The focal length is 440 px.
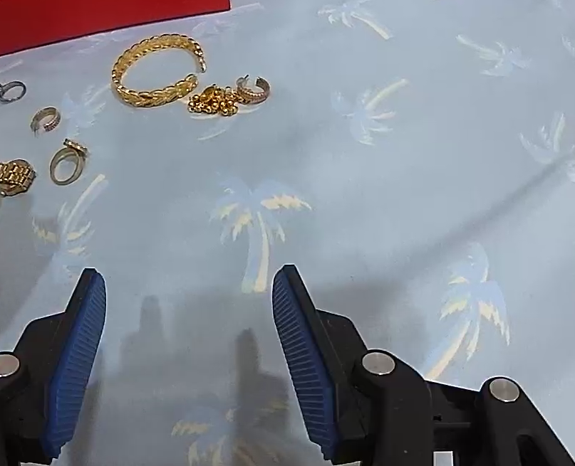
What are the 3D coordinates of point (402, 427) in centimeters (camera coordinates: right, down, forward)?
(2.1, 3.4, 7.1)

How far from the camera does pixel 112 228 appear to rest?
18.9 centimetres

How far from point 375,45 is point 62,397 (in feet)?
0.804

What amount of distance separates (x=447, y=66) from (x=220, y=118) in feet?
0.447

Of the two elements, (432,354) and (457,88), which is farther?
(457,88)

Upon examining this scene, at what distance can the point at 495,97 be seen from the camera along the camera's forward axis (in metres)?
0.220

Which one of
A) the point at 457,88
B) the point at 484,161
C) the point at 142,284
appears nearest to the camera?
the point at 142,284

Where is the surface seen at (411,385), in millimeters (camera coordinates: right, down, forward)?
(25, 30, 81)

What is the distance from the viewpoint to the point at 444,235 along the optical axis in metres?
0.180

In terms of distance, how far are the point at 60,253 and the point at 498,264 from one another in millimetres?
192

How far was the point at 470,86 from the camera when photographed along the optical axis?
225mm

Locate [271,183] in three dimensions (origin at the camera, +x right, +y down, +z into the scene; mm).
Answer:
(-7, -22, 198)

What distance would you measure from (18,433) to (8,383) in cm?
1.1

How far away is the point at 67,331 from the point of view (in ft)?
0.284

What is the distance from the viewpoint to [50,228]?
0.623 feet

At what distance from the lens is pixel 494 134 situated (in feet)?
0.680

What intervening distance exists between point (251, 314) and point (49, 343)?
93mm

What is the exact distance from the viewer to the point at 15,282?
0.175 m

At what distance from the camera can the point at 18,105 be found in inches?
9.31

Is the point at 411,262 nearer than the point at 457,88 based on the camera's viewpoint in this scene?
Yes

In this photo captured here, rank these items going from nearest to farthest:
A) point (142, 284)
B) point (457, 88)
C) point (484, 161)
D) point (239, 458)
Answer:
point (239, 458) < point (142, 284) < point (484, 161) < point (457, 88)

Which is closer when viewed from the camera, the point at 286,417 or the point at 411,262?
the point at 286,417

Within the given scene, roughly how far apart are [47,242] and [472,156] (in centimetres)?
20.8
